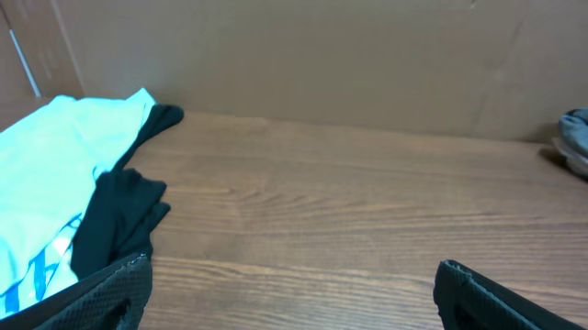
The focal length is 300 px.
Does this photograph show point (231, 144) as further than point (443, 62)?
No

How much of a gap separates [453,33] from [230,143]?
0.437m

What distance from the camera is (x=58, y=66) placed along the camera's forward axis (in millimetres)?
574

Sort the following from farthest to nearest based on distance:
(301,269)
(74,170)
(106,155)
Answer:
(106,155)
(74,170)
(301,269)

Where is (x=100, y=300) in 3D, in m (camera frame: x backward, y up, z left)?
(-0.071, -0.032, 0.047)

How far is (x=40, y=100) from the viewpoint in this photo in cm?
59.1

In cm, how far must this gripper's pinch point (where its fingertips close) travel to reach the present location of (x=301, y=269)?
21.7

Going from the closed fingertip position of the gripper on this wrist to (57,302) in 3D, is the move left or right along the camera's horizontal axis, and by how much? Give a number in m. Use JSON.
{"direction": "left", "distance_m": 0.049}

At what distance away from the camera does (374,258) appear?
1.055ft

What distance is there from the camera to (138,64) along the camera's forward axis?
1.858 ft

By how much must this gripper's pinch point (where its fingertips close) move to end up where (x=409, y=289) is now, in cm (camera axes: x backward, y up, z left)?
(-19.7, -8.8, -11.4)

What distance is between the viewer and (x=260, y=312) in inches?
10.16

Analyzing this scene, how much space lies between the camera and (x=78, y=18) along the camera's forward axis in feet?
1.713

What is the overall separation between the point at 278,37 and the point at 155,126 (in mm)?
267

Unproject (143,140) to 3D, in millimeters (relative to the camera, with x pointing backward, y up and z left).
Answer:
(-483, 41, 245)

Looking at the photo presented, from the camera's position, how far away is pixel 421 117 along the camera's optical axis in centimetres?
61.4

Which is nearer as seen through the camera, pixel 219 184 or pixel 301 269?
pixel 301 269

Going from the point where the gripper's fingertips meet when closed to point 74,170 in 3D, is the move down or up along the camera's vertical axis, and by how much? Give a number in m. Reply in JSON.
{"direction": "up", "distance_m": 0.029}

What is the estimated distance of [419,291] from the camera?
291 mm

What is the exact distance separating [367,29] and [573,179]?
17.50 inches

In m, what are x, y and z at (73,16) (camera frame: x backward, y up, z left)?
(-0.520, 0.263, 0.389)

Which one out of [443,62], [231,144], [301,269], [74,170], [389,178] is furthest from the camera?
[443,62]

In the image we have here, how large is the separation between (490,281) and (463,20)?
570mm

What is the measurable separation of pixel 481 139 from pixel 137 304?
2.297ft

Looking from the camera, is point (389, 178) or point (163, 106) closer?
point (389, 178)

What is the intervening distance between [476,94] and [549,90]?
144 mm

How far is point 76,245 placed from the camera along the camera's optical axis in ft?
0.868
